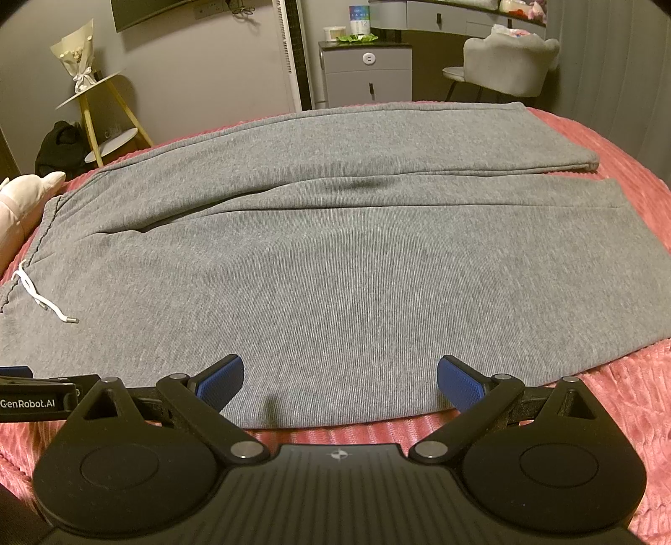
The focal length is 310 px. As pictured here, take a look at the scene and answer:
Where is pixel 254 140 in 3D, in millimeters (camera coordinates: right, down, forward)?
(-138, -234, 444)

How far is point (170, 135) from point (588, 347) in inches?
87.10

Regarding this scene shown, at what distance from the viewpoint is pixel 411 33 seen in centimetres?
108.9

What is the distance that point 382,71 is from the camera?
46.85 inches

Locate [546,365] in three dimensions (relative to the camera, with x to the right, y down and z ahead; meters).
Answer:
(0.149, 0.055, 0.193)

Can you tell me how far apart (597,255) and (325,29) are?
1.679 meters

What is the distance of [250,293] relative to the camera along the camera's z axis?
0.866 feet

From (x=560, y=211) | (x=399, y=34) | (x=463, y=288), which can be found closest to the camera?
(x=463, y=288)

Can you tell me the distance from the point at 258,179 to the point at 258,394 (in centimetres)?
25.3

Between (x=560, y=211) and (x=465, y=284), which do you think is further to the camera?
(x=560, y=211)

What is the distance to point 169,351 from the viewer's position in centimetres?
23.2

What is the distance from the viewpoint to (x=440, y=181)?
0.329 meters

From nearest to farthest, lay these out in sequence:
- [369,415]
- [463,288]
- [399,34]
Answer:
1. [369,415]
2. [463,288]
3. [399,34]

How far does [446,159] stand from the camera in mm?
357

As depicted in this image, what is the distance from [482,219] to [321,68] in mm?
1430

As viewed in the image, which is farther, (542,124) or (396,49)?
(396,49)

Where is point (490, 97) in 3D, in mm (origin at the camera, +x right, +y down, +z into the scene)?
(747, -976, 1255)

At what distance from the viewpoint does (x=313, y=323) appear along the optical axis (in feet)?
0.781

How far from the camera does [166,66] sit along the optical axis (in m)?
1.318

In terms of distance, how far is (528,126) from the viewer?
0.420 meters

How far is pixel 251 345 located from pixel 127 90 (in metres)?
2.146

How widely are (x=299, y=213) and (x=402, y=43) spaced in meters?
1.352

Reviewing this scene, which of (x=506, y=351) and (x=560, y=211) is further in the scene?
(x=560, y=211)
